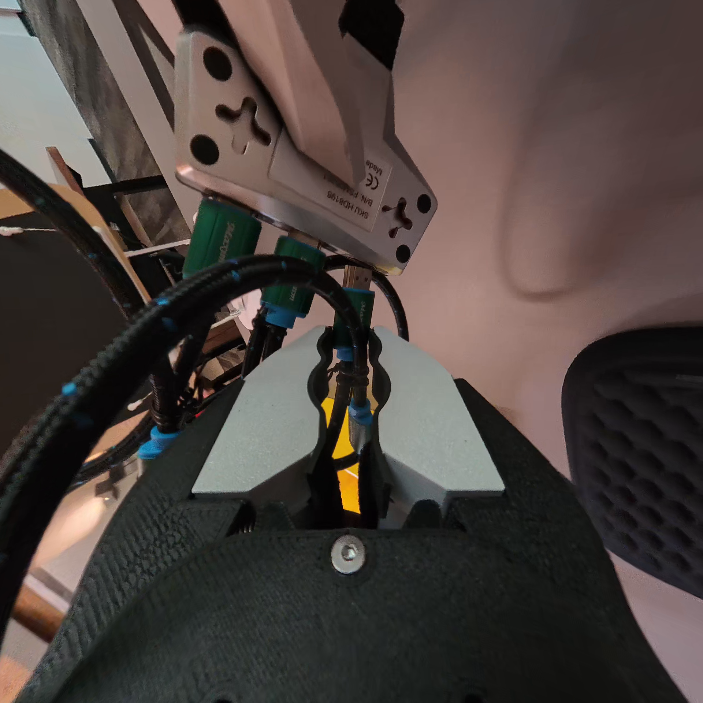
Of point (406, 89) and point (154, 677), the one nearer the lens is point (154, 677).
Of point (45, 118) and point (676, 157), the one nearer the lens is point (676, 157).
Of point (42, 280) and point (644, 491), the one nearer the lens is point (644, 491).
The range from the camera to point (680, 354) is 14 centimeters.
